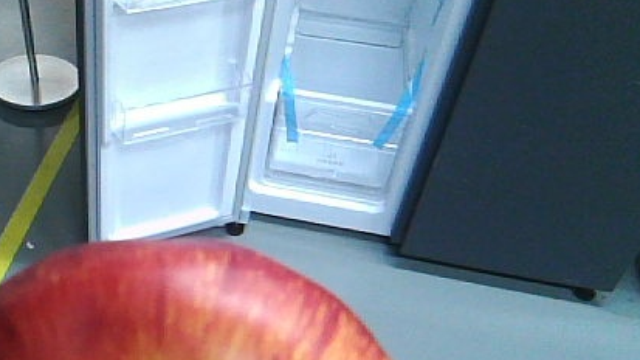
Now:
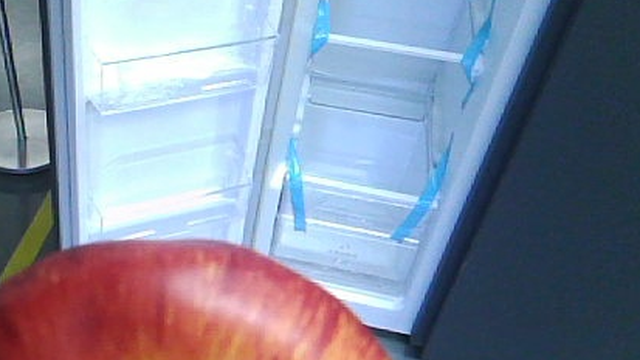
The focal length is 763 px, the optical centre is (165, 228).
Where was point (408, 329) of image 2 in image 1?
[388, 230]
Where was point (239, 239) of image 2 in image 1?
[239, 145]
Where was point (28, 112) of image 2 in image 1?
[40, 57]
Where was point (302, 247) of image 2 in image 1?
[294, 160]
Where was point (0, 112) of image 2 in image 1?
[15, 57]
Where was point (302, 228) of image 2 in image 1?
[295, 139]
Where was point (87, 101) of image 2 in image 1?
[114, 3]
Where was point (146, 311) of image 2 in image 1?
moved
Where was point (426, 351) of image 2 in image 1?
[404, 248]
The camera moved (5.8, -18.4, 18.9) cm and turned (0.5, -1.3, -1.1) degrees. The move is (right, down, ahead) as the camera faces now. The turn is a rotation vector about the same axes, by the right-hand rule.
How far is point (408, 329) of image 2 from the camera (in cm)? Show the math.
Same point in image 1: (388, 230)
Lens distortion: small
With the camera's turn undone = (388, 230) rotated by (-0.5, 1.3, 1.1) degrees = (407, 241)
Disparity in y = 241 - 329 = -88 px
Pixels from centre = 241 - 228 = 13 px
Depth = (focal length * move down - pixels from centre * move ahead) / disparity = (763 * (-18.4) - 13 * 18.9) / (-88) = (-14039.2 - 245.7) / (-88) = -14284.9 / (-88) = 162.3 cm
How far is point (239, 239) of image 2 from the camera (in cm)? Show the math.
Same point in image 1: (239, 145)
Lens distortion: small
With the camera's turn undone = (239, 145) rotated by (-0.5, 1.3, 1.1) degrees = (258, 153)
Disparity in y = 153 - 239 = -86 px
Pixels from centre = 153 - 228 = -75 px
Depth = (focal length * move down - pixels from centre * move ahead) / disparity = (763 * (-18.4) - (-75) * 18.9) / (-86) = (-14039.2 - (-1417.5)) / (-86) = -12621.7 / (-86) = 146.8 cm
